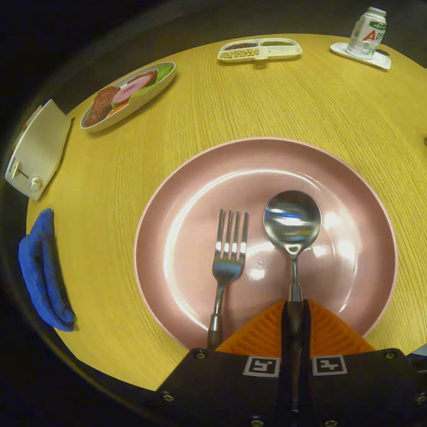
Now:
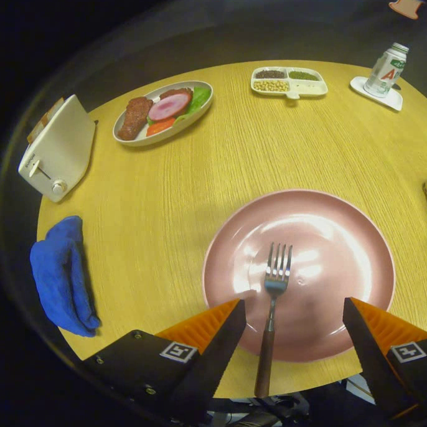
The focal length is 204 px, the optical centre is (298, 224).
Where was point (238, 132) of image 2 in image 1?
[197, 97]
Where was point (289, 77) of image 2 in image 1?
[260, 45]
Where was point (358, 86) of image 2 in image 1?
[339, 49]
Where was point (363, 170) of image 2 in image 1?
[345, 120]
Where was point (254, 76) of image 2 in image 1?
[222, 49]
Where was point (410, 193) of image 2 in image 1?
[409, 146]
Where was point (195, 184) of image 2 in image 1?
[146, 155]
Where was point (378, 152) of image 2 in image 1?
[364, 104]
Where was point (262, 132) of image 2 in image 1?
[223, 93]
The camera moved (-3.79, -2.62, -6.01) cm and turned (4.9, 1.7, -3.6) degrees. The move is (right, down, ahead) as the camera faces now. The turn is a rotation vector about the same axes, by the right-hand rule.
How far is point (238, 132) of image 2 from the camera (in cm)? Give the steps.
Same point in image 1: (197, 97)
Lens distortion: too large to triangulate
Estimated depth ≈ 26.8 cm
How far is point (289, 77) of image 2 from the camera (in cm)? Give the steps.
Same point in image 1: (260, 45)
Lens distortion: too large to triangulate
Estimated depth ≈ 33.2 cm
